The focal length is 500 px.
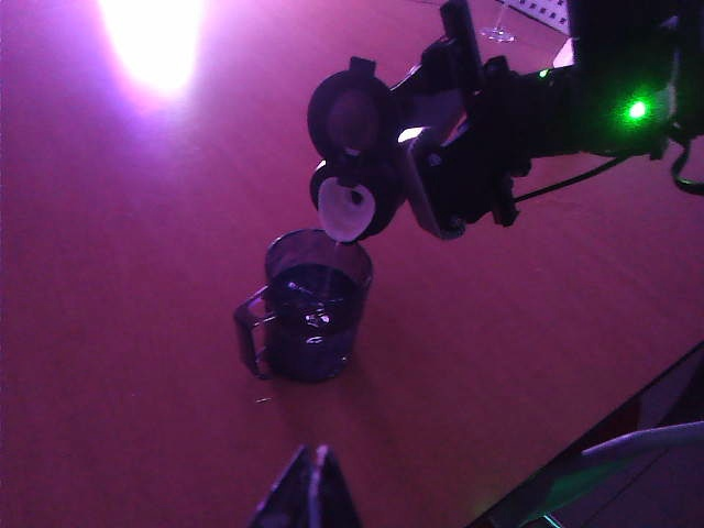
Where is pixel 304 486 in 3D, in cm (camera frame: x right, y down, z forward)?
(-1.0, 3.8, 8.6)

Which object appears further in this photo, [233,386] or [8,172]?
[8,172]

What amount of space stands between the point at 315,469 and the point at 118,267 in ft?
1.409

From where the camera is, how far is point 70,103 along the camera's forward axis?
656 mm

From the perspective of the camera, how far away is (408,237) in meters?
0.558

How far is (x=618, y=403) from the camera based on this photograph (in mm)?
435

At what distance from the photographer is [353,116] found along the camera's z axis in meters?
0.305

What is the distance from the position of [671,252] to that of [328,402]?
47.2 centimetres

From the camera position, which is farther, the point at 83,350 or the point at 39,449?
the point at 83,350

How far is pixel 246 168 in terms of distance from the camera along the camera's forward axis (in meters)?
0.608

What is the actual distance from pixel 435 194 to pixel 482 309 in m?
0.207

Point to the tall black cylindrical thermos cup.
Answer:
(370, 166)

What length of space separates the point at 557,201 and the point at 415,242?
229mm

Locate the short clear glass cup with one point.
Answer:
(315,319)

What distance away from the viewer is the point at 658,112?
28.6 centimetres

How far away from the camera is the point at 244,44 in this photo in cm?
87.7

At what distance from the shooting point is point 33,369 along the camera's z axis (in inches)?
14.91

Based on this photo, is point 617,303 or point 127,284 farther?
point 617,303

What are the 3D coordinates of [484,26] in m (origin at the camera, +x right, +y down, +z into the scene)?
(0.281, -0.543, 1.143)
